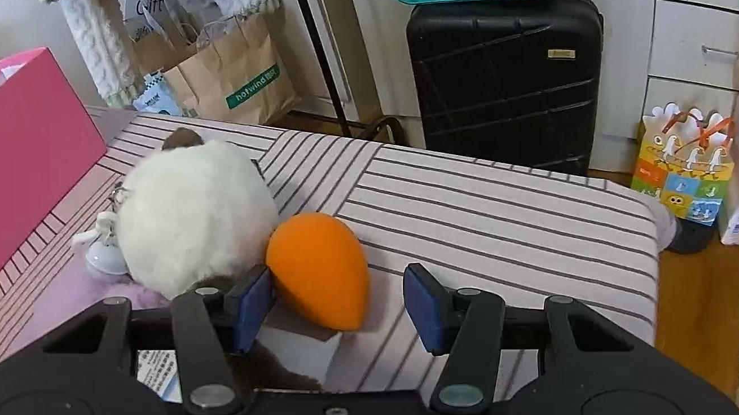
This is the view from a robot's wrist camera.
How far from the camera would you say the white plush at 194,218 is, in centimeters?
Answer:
15 cm.
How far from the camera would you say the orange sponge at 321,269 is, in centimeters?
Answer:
14 cm.
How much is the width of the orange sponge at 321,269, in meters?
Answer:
0.03 m.
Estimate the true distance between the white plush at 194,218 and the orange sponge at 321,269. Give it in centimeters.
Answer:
5 cm.
